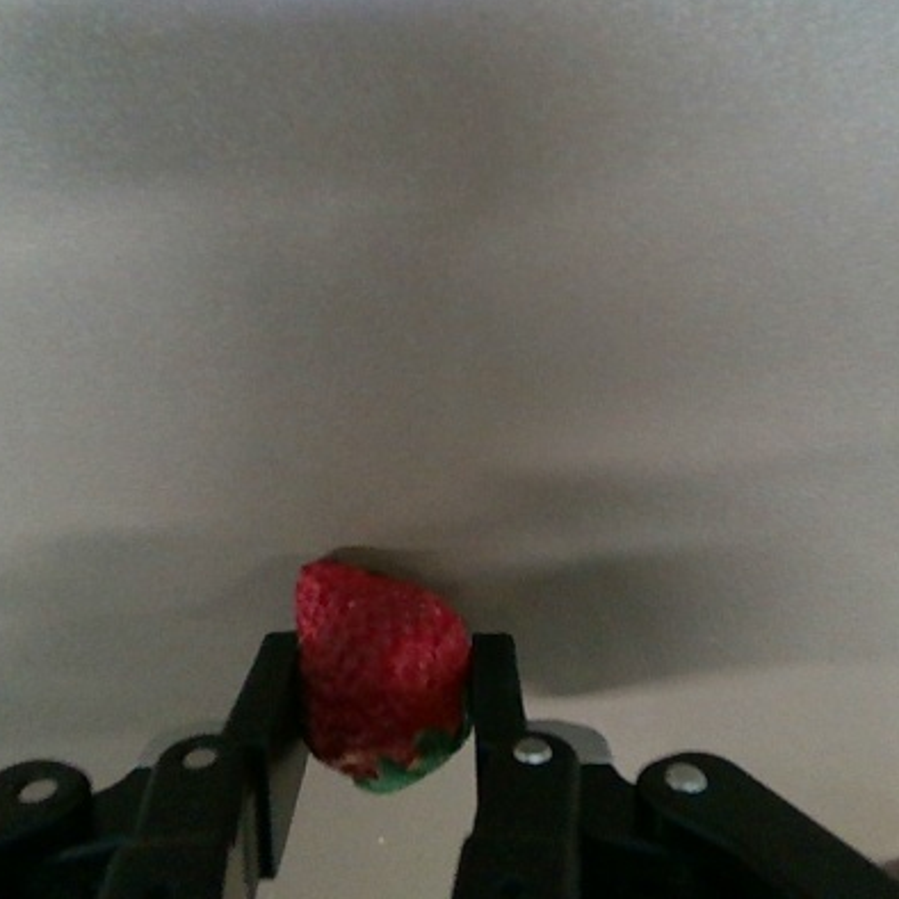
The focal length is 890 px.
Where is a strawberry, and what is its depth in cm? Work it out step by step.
Pixel: (382, 685)
Endpoints: (383, 573), (383, 792)
Apparent size = 792 - 573 = 219 px
Real size: about 3.6 cm
Depth = focal length * real size / apparent size = 890 * 3.6 / 219 = 14.6 cm
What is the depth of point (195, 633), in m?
0.167
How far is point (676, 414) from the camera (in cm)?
14.4
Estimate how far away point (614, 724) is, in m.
0.170
